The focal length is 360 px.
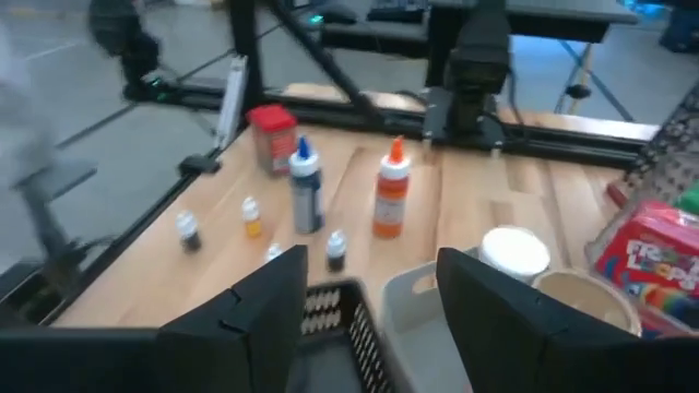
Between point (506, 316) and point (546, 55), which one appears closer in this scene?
point (506, 316)

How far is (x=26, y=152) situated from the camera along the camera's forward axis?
566 millimetres

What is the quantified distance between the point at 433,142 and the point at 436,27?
1.403ft

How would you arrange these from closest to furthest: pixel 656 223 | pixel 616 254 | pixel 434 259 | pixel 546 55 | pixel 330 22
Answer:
pixel 656 223 → pixel 616 254 → pixel 434 259 → pixel 330 22 → pixel 546 55

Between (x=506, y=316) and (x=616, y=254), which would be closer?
(x=506, y=316)

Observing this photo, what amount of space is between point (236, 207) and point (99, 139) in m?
2.011

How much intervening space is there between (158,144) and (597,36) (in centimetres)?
196.8

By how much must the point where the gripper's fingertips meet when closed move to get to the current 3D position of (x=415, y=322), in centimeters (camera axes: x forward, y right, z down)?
(19.9, 4.9, 8.9)

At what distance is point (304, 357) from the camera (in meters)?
0.294

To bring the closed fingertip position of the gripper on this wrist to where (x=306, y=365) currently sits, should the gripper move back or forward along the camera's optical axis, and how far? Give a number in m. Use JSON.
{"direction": "forward", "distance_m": 0.180}

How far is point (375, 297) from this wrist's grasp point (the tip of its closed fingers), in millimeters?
248

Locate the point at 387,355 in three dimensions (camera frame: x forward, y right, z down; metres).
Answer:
(0.247, 0.028, 0.109)

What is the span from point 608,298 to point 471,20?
1.349ft

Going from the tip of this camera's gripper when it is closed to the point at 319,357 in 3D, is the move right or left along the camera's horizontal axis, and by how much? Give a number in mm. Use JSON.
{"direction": "left", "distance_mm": 34}

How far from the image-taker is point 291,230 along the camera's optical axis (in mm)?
414

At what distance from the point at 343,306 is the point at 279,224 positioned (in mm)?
158

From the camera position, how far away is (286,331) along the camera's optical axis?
8.2 cm

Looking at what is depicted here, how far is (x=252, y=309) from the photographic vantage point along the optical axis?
66mm

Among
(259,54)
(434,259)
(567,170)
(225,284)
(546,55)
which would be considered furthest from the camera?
(546,55)

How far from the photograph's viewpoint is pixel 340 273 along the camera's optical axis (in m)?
0.368

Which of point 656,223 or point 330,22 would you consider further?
point 330,22

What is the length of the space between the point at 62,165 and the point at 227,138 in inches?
12.73

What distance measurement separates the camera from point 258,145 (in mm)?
493

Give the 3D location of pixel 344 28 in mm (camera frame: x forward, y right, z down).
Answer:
(910, -7, -440)

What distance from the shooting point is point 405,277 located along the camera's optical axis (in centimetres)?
26.9

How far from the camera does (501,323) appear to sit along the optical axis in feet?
0.229

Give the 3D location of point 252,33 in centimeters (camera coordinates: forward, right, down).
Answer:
(54.5, -14.6, -25.7)
